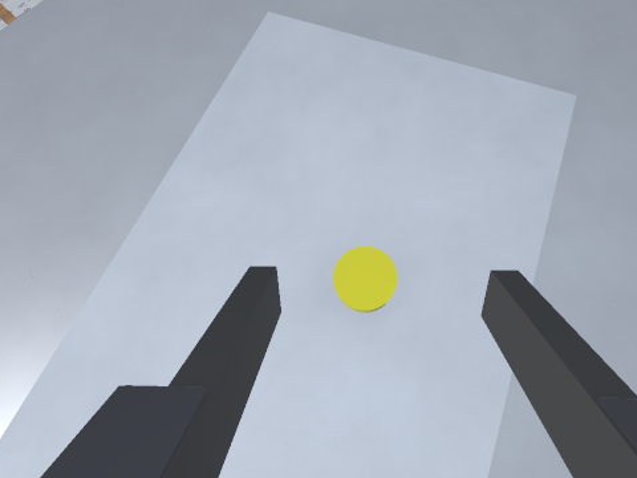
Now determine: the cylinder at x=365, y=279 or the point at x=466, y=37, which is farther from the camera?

The point at x=466, y=37 is further away.

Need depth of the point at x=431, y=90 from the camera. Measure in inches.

Approximately 7.9 in.

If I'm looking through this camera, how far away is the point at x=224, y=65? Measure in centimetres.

23.2 cm, roughly.

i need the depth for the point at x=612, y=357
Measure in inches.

It's 5.5 in away.

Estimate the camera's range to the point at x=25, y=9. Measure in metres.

That's 1.706 m.

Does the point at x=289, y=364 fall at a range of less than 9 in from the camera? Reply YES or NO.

YES

